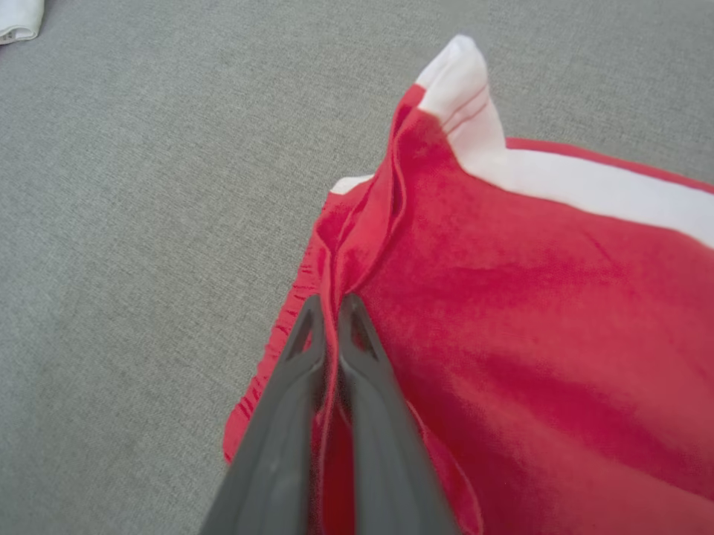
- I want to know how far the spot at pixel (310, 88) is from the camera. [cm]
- Approx. 20.9 centimeters
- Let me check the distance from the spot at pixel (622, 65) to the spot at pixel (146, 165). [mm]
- Approx. 258 millimeters
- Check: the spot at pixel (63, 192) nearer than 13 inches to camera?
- Yep
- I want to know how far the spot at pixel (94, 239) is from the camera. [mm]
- Approx. 194 millimeters
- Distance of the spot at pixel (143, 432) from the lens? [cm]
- Approx. 15.6 centimeters
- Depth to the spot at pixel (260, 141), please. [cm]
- Approx. 19.9 centimeters
